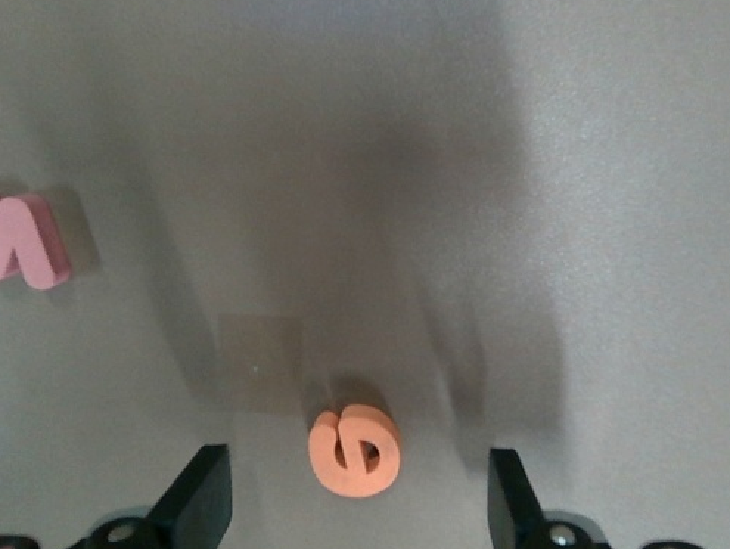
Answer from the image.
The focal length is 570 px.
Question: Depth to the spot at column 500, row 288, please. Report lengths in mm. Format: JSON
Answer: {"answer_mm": 154}

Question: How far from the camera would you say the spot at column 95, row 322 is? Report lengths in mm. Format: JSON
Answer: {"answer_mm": 168}

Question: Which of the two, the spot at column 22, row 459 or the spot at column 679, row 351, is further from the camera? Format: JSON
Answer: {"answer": "spot at column 22, row 459"}

